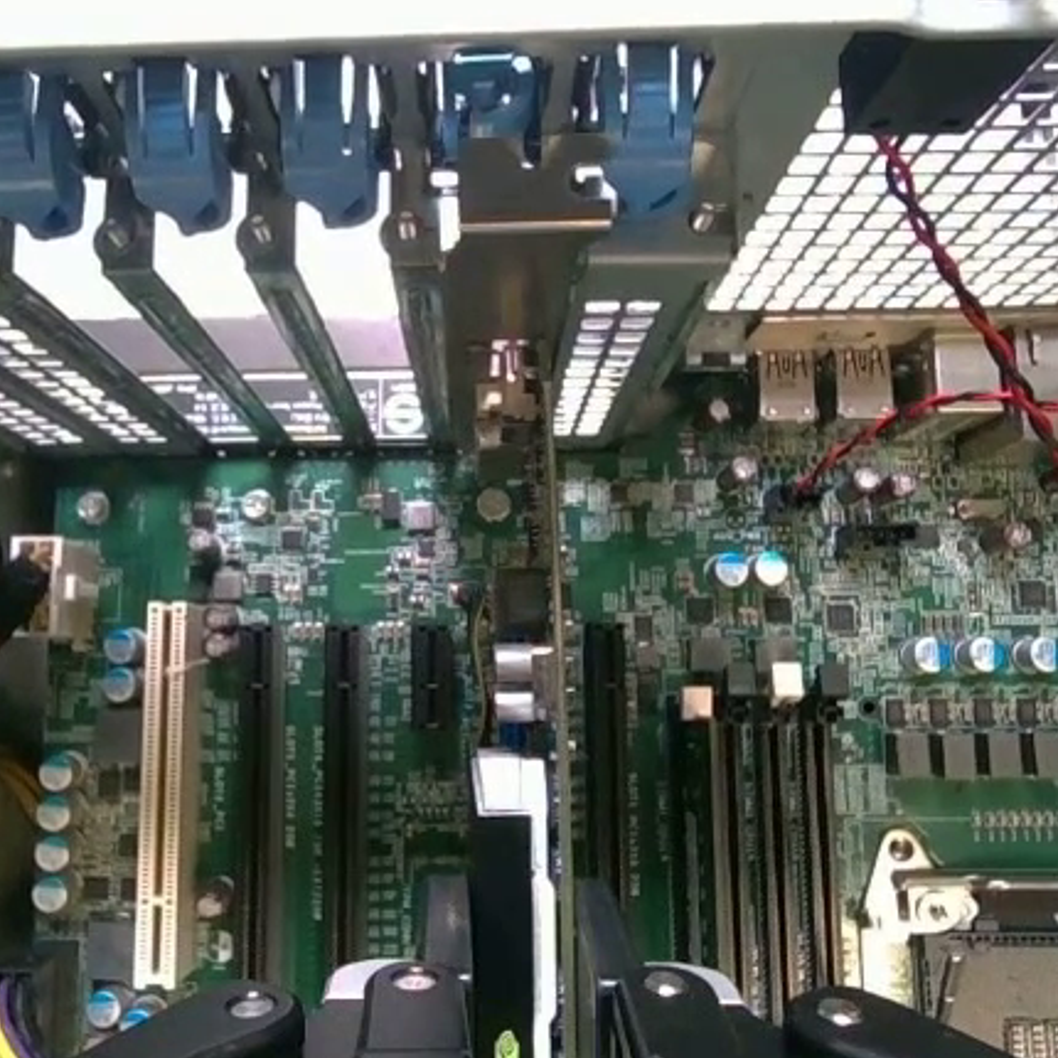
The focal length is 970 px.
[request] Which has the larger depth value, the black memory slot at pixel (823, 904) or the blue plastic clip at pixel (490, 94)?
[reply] Farther: the black memory slot
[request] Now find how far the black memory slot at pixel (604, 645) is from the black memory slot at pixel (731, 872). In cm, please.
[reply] ~6 centimetres
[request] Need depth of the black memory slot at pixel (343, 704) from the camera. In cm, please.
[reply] About 23 centimetres from the camera.
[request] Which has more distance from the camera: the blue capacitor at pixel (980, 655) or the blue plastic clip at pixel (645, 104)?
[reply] I'd go with the blue capacitor.
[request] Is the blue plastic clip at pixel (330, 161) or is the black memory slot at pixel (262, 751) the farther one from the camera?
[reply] the black memory slot
